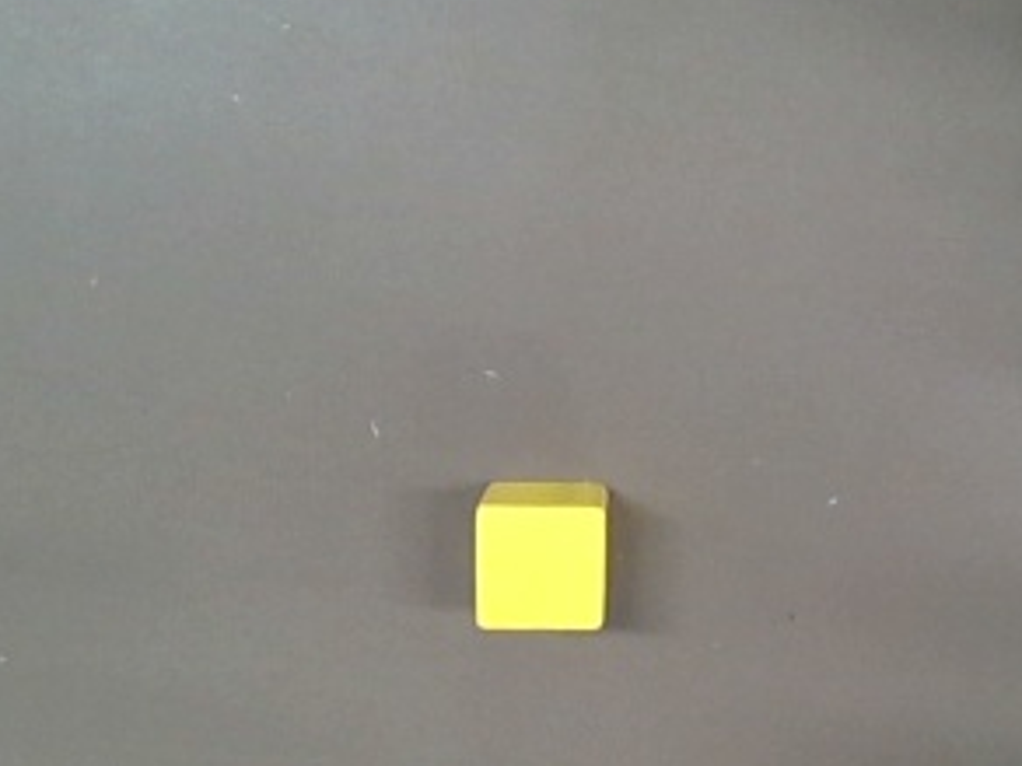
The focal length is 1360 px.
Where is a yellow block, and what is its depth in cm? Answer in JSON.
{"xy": [537, 561], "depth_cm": 52.1}
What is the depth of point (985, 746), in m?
0.59
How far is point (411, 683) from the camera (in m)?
0.58
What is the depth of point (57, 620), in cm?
57.9
